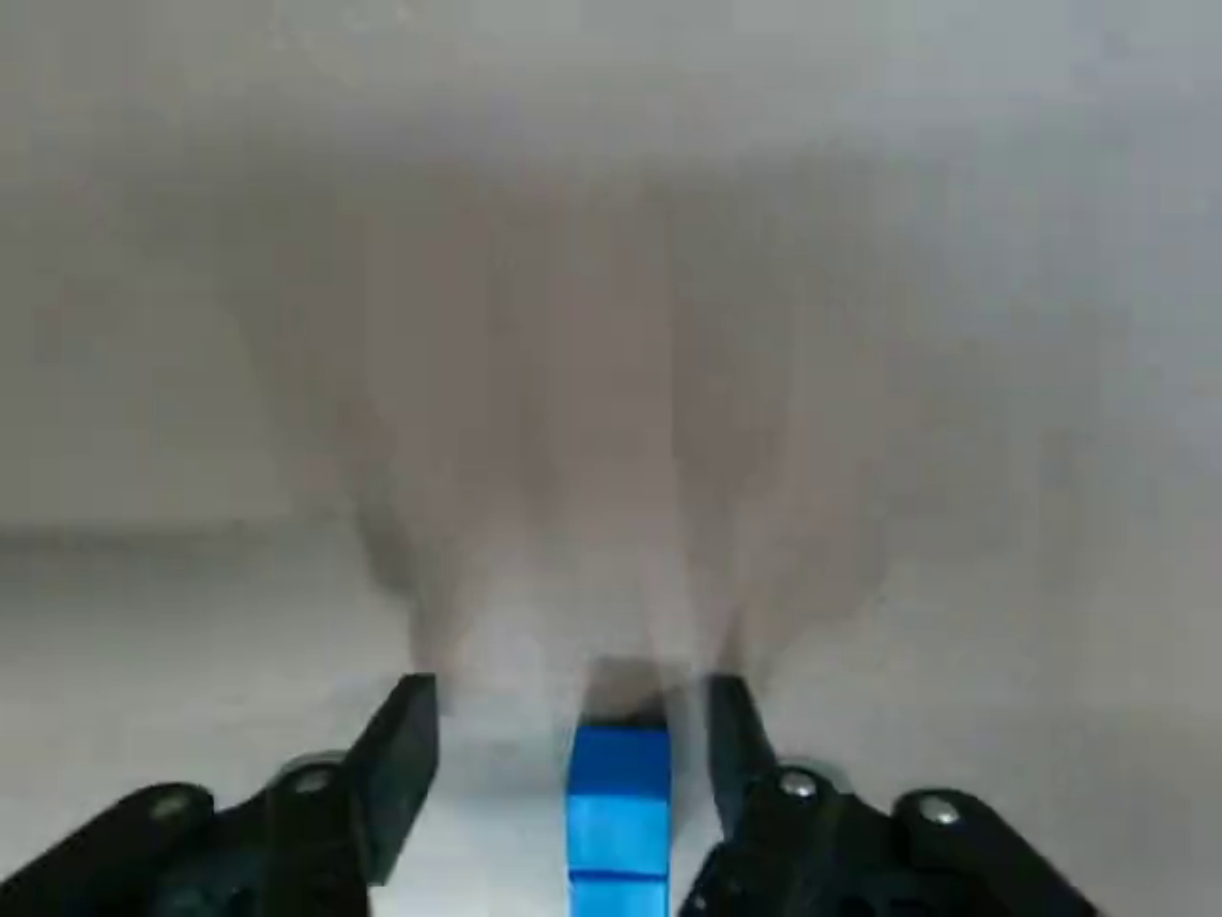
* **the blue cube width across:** 2 cm
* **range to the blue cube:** 14 cm
